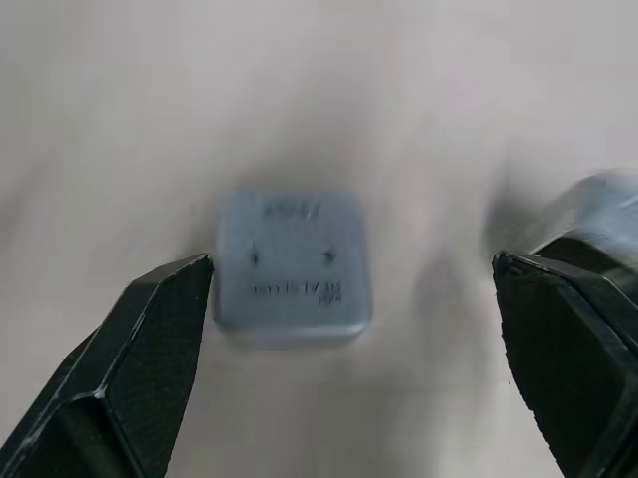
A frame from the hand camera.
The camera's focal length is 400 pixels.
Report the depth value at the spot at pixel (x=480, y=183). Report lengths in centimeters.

15.0

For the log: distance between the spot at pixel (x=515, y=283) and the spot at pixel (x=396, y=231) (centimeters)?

5.2

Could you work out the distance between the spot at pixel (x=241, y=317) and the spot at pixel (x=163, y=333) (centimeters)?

2.7

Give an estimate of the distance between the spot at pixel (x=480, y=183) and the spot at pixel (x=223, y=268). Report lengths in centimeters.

10.4

